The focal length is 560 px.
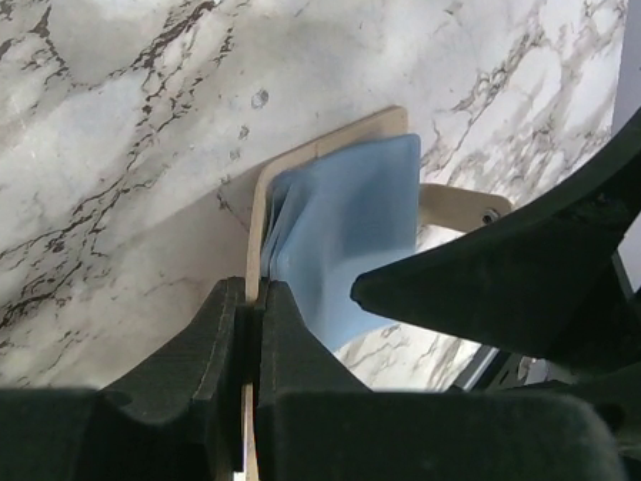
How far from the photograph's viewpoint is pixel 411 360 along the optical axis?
0.341m

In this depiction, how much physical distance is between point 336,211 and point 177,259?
0.222 feet

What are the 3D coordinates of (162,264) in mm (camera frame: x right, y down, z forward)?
(-50, 8, 174)

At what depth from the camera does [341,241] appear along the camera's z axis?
22.6 cm

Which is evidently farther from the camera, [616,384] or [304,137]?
[304,137]

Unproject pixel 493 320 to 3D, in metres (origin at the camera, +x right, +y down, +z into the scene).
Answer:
(0.065, 0.030, 0.216)

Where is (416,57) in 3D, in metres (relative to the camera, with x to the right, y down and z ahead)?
(0.041, -0.080, 0.244)

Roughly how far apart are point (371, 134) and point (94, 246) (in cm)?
12.5

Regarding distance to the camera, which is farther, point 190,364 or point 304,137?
point 304,137

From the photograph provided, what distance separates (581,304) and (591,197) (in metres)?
0.044

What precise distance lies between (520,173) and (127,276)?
0.291 meters

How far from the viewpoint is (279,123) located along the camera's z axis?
0.194 metres

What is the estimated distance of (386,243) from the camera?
0.243m

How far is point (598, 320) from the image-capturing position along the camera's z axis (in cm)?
19.5

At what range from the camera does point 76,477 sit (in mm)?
34

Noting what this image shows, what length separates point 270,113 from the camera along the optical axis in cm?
18.9

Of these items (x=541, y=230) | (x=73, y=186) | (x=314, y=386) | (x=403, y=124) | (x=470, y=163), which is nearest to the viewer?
(x=314, y=386)

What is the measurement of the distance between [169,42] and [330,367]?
0.352 ft

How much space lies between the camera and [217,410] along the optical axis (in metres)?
0.075

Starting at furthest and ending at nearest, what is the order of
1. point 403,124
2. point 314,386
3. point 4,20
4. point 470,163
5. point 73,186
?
point 470,163, point 403,124, point 73,186, point 4,20, point 314,386

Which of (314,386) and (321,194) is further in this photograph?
(321,194)

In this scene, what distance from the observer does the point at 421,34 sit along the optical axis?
0.796ft

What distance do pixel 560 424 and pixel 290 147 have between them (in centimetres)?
17.6
